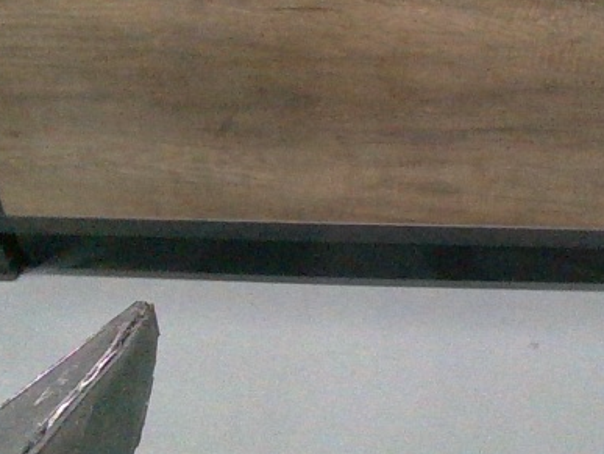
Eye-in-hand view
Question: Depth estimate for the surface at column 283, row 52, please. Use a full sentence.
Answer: From the lens, the surface at column 283, row 52 is about 0.70 m away.

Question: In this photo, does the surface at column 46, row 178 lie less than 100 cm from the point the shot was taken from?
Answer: Yes

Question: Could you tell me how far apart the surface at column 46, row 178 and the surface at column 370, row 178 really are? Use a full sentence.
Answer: The segment joining the surface at column 46, row 178 and the surface at column 370, row 178 has a length of 0.42 m.

